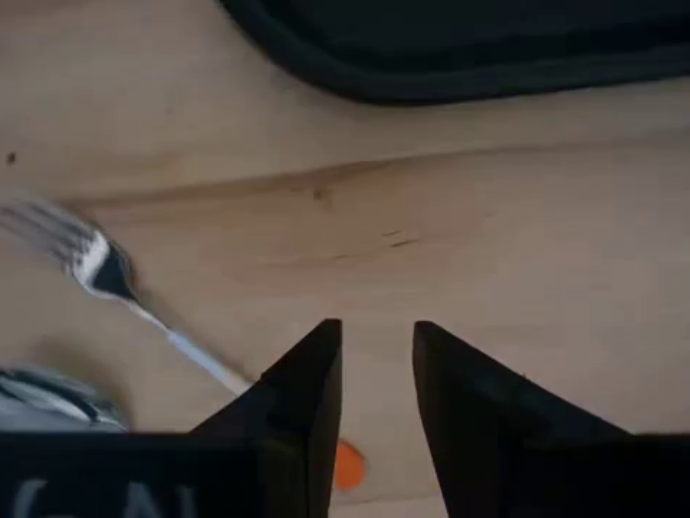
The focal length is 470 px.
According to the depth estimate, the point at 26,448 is 3.4 cm from the camera.
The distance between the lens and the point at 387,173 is 16.8 cm.
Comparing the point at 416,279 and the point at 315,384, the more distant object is the point at 416,279.
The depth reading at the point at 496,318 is 18.1 cm.
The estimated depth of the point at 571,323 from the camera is 18.1 cm.
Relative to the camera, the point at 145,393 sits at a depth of 18.4 cm.
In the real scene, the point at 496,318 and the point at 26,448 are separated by 16.9 cm, point to point.
